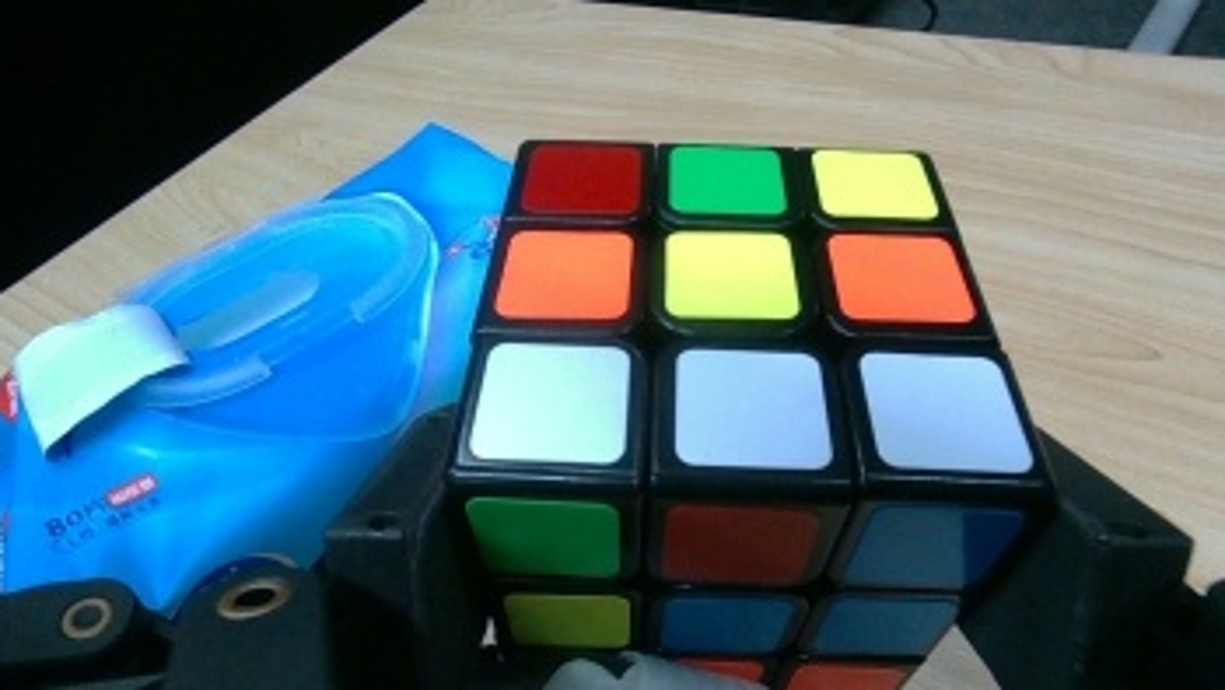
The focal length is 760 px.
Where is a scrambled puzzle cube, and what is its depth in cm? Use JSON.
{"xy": [750, 478], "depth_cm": 7.0}
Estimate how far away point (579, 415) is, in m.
0.07
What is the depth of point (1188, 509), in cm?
20.7
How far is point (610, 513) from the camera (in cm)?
7.3
